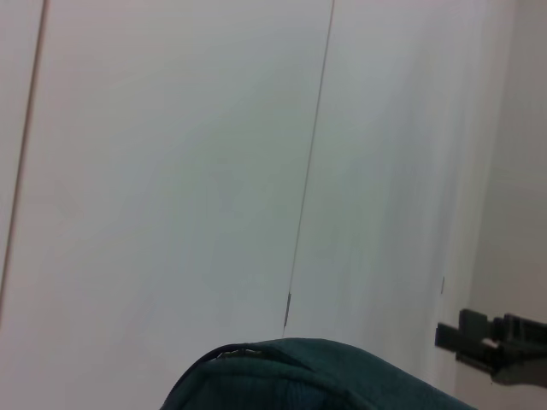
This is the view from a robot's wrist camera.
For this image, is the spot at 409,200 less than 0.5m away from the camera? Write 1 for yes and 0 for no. 0
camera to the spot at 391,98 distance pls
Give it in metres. 0.86m
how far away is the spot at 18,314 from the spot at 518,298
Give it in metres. 1.42m
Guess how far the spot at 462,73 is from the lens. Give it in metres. 1.19m
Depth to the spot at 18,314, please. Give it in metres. 0.35m
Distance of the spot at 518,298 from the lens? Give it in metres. 1.47m
